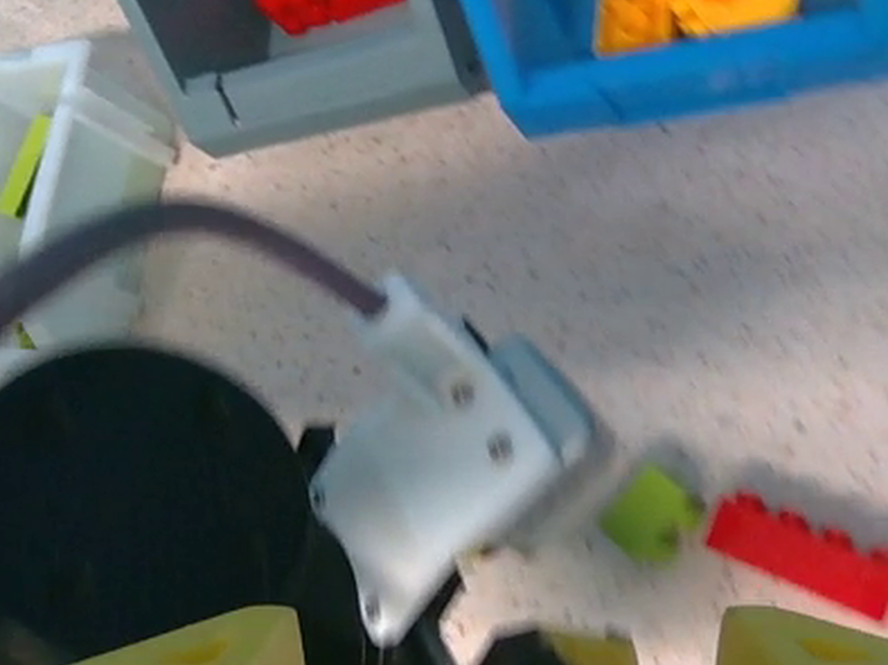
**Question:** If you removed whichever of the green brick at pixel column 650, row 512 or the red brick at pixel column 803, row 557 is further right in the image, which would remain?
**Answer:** the green brick

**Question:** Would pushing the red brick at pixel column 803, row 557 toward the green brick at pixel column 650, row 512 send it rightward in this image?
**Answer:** no

